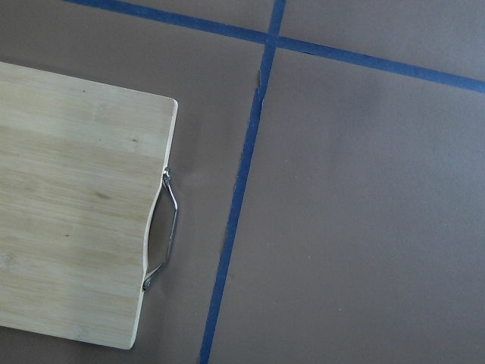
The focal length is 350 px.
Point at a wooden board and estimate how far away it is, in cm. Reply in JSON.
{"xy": [85, 144], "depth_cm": 31.7}
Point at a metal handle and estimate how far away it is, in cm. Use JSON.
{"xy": [165, 177], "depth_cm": 32.9}
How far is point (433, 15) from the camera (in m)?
0.33
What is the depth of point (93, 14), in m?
0.32
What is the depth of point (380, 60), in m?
0.33
